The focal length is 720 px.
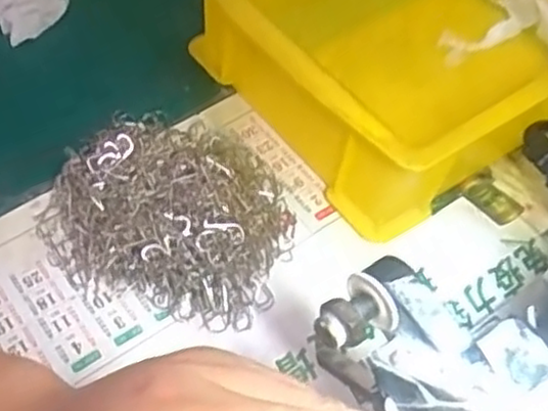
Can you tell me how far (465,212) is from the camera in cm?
39.6

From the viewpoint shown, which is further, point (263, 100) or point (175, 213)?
point (263, 100)

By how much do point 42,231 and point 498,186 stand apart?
0.245 m

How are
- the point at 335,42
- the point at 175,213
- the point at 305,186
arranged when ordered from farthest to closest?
the point at 335,42
the point at 305,186
the point at 175,213

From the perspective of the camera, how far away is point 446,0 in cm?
48.0

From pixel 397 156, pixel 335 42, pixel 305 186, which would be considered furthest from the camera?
pixel 335 42

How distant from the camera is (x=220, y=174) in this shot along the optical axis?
1.230 ft

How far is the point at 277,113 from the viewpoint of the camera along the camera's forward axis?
432 mm

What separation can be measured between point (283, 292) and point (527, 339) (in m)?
0.154

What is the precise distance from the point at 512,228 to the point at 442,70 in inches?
4.22

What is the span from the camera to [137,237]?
0.348 m

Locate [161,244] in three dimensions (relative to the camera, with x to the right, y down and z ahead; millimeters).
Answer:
(-55, 19, 346)

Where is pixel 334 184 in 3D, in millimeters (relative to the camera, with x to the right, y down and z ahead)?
(30, -10, 374)

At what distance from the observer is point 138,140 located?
0.386 m

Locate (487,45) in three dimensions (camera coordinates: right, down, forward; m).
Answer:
(0.127, -0.096, 0.463)

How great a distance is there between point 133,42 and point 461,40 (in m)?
0.202

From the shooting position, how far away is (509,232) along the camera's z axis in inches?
15.52

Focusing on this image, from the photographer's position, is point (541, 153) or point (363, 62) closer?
point (541, 153)

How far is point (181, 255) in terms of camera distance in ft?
1.132

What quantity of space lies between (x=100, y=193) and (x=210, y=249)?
0.216ft

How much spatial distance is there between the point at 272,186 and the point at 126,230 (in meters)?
0.086

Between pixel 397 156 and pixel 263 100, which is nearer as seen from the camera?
pixel 397 156

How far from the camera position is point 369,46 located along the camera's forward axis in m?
0.442
